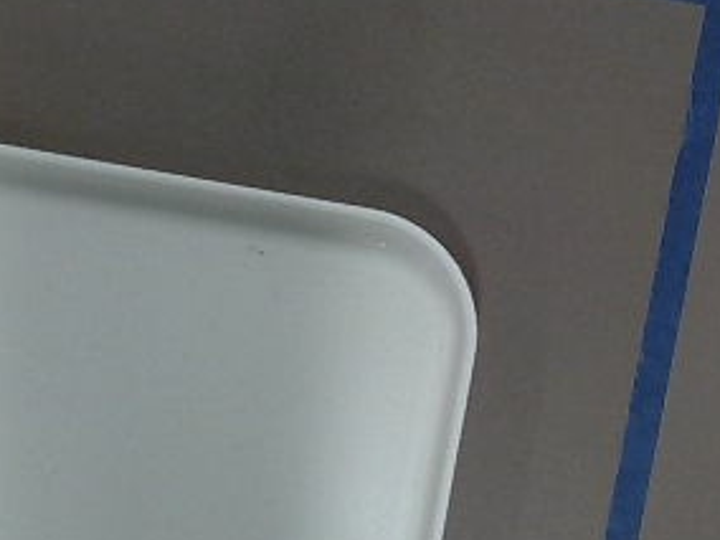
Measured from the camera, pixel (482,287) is 0.34 meters away.
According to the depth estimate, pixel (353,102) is 0.34 meters from the camera.
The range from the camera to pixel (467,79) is 0.33 meters.
